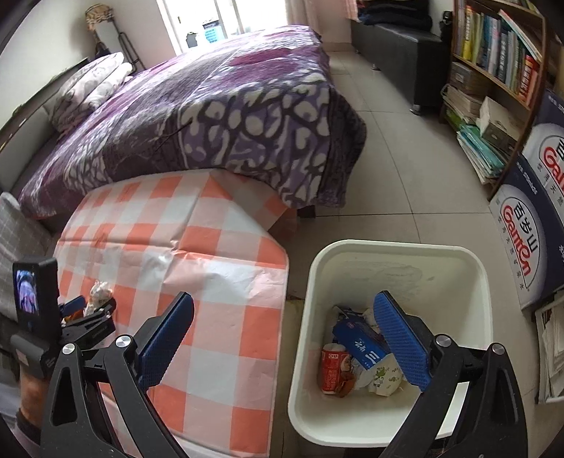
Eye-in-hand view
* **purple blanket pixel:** x=230, y=114
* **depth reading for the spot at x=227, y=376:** 19 centimeters
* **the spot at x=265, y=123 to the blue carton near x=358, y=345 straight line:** 40 centimeters
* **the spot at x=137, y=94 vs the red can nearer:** the red can
